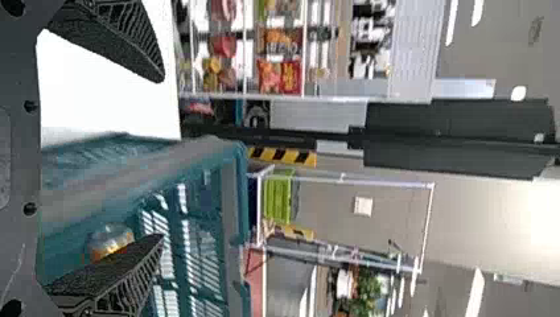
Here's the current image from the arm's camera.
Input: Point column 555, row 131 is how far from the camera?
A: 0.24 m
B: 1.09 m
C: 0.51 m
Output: B
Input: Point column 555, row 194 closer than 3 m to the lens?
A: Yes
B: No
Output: A
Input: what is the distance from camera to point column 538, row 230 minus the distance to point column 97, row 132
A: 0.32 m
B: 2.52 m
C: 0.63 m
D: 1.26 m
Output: D
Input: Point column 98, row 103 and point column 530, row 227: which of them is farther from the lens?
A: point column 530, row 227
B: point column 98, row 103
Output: A
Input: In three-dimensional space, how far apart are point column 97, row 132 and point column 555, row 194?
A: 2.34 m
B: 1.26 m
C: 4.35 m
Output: A
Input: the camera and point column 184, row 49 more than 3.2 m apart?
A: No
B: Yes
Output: A
